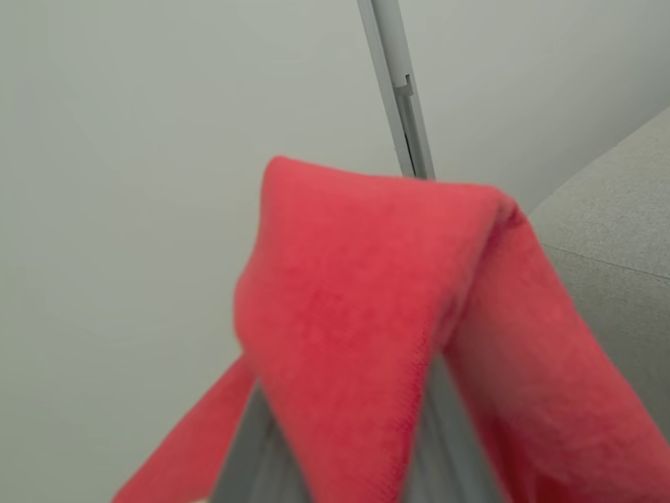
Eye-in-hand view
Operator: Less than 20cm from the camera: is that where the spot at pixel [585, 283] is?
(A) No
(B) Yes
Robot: A
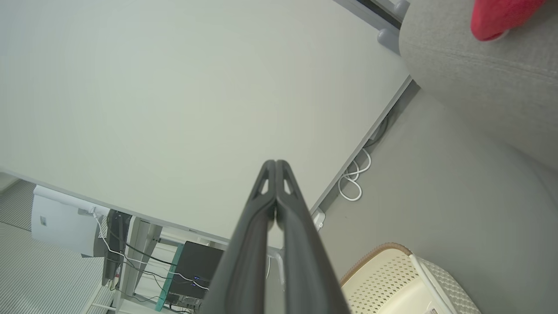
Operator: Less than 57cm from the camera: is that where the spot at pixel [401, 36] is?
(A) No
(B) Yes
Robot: B
